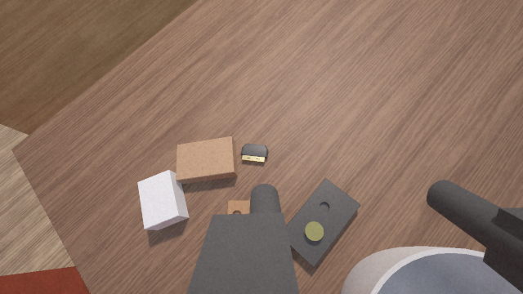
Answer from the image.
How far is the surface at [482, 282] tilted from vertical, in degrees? 4
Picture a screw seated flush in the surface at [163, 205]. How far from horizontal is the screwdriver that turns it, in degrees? 90
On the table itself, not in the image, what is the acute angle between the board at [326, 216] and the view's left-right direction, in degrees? 48
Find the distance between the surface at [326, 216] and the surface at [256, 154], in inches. 5
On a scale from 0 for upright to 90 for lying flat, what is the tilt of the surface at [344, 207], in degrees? 90
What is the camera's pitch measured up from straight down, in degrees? 23
